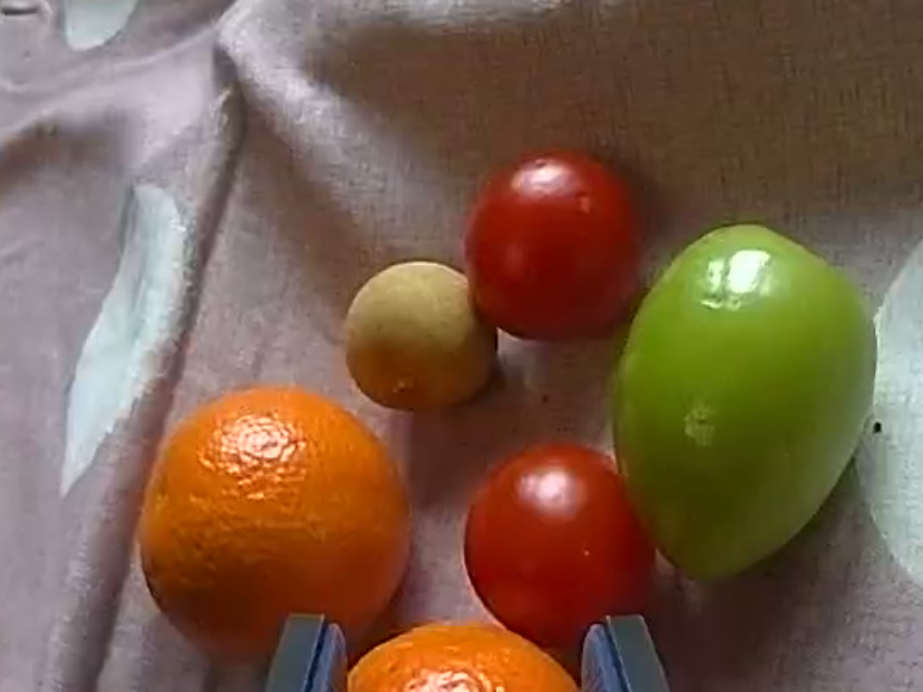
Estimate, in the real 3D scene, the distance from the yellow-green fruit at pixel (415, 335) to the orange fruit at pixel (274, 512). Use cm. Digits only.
3.9
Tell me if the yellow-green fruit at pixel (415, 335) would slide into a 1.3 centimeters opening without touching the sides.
Nope.
